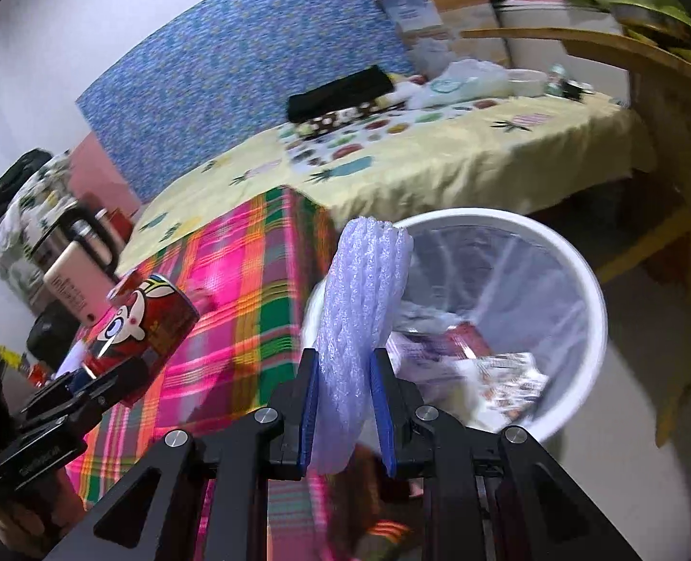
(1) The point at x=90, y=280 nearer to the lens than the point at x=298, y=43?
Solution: Yes.
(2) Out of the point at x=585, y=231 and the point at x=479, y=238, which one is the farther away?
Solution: The point at x=585, y=231.
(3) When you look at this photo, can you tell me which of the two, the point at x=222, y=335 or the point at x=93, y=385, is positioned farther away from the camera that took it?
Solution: The point at x=222, y=335.
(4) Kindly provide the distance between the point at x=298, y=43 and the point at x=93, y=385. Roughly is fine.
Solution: Roughly 148cm.
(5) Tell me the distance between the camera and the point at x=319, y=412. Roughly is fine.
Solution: Roughly 10cm.
